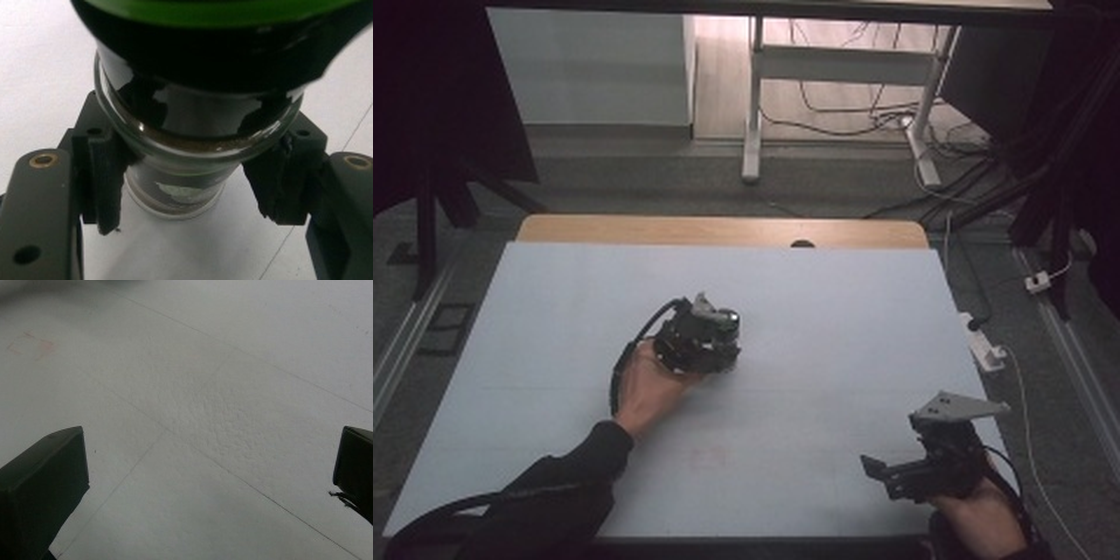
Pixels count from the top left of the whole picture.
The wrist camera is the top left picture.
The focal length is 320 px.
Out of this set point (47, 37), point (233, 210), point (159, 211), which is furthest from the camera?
point (47, 37)

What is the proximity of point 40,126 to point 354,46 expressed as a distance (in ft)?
0.526

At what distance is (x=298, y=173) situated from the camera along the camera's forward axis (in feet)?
0.213

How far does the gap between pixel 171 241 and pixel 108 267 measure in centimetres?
2.6

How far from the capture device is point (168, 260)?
123mm

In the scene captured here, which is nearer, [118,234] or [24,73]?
[118,234]

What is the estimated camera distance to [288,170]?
0.065 meters

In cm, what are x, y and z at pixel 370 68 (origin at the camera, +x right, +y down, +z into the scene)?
(9.1, -3.6, 16.6)

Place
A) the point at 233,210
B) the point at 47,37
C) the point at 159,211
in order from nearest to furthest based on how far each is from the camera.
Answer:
the point at 159,211
the point at 233,210
the point at 47,37

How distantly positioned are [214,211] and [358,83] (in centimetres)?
9.7

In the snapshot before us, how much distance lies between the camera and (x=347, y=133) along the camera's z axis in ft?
0.496

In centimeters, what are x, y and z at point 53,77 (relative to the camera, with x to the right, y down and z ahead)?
(-6.3, -3.0, 14.8)

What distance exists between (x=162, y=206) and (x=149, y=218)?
0.029m

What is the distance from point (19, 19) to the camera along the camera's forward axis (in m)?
0.158

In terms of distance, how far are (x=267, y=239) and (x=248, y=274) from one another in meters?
0.016

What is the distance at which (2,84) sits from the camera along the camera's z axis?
144 millimetres

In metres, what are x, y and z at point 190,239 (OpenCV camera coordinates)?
(0.001, 0.039, 0.127)

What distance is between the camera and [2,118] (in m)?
0.138

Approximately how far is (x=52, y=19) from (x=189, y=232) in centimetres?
12.6

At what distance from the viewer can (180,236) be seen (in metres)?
0.127

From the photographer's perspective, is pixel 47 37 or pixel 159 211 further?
pixel 47 37

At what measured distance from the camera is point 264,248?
0.421ft

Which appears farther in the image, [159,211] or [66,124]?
[66,124]
